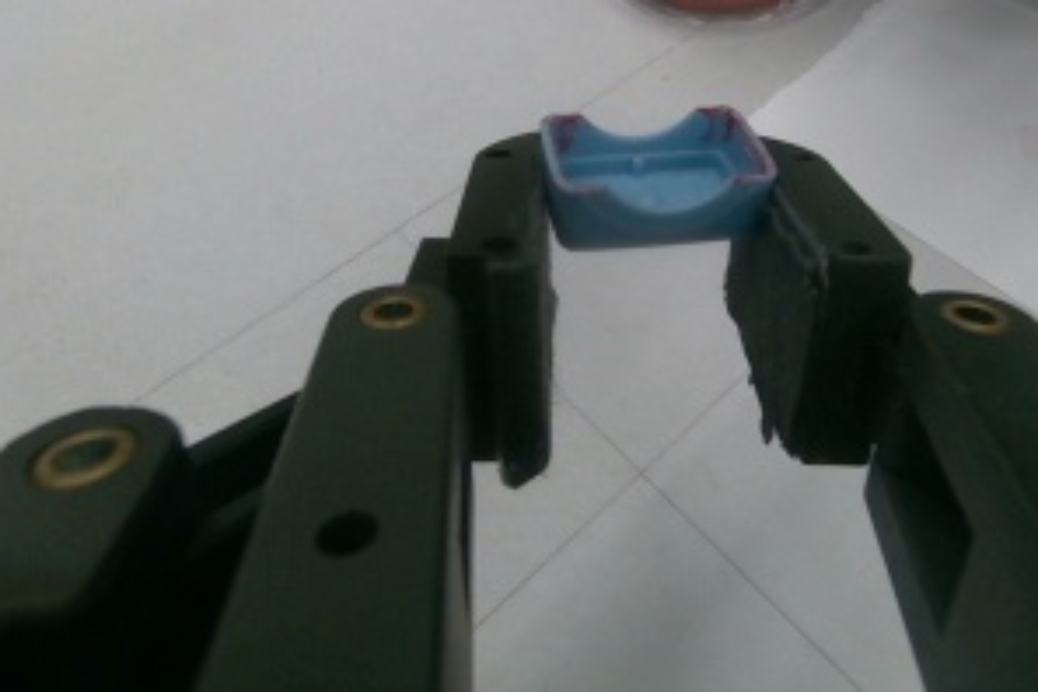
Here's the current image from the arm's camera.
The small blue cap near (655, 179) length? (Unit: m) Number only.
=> 0.031
